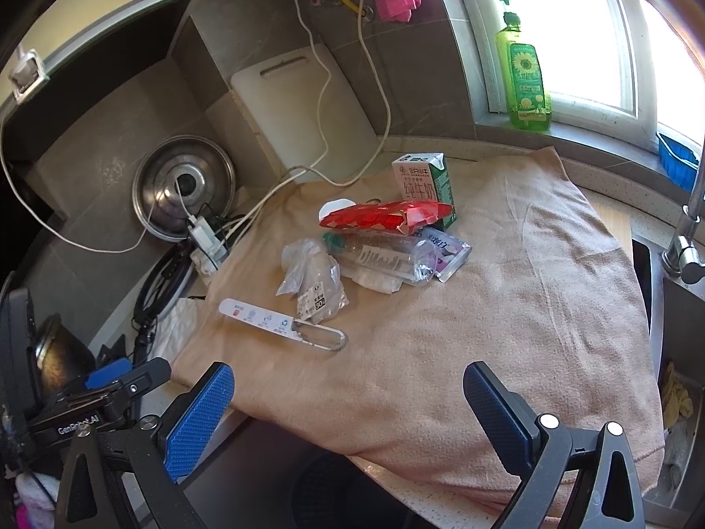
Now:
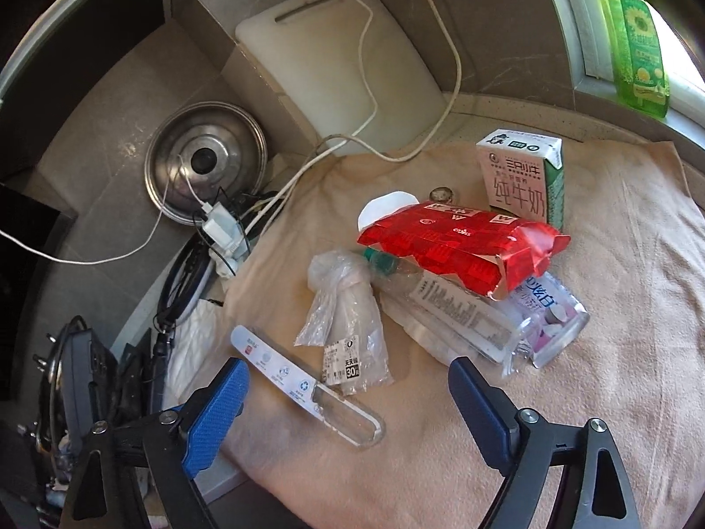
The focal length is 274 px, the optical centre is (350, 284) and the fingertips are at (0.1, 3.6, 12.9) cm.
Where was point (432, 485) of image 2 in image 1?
[387, 359]
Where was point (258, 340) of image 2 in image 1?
[244, 304]
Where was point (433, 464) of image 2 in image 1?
[384, 346]
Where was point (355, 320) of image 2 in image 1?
[319, 274]
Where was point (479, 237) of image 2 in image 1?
[392, 208]
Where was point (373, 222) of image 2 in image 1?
[328, 213]
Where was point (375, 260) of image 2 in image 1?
[330, 239]
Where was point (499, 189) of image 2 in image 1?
[408, 189]
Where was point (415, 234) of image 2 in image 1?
[355, 213]
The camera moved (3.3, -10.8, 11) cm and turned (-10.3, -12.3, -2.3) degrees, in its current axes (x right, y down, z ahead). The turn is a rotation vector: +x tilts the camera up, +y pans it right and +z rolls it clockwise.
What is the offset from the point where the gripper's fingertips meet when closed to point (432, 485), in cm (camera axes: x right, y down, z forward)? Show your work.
Same point in image 1: (387, 359)
Lens distortion: too large to triangulate
Estimated depth ≈ 14.5 cm
Right of the camera ≈ 5.7 cm
Down from the camera ≈ 13.9 cm
Offset = (right, down, depth) - fingertips = (5.7, 13.9, 14.5) - (0.1, 3.6, 12.9) = (5.6, 10.3, 1.6) cm
Between the fingers? no
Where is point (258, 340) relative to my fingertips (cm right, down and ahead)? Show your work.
Same point in image 1: (244, 304)
Lens distortion: small
Corrected for the turn = (244, 304) rotated by (10.3, 12.3, 2.3) degrees = (307, 252)
Disparity in y = 252 - 340 = -88 px
Pixels from centre = 252 - 284 = -32 px
Depth = (focal length × move down - pixels from centre × move ahead) / disparity = (274 × (-10.8) - (-32) × 11) / (-88) = (-2959.2 - (-352)) / (-88) = -2607.2 / (-88) = 29.6 cm
Right of the camera ≈ -10.5 cm
Down from the camera ≈ 6.5 cm
Offset = (right, down, depth) - fingertips = (-10.5, 6.5, 29.6) - (0.1, 3.6, 12.9) = (-10.6, 2.9, 16.7) cm
Between the fingers? no
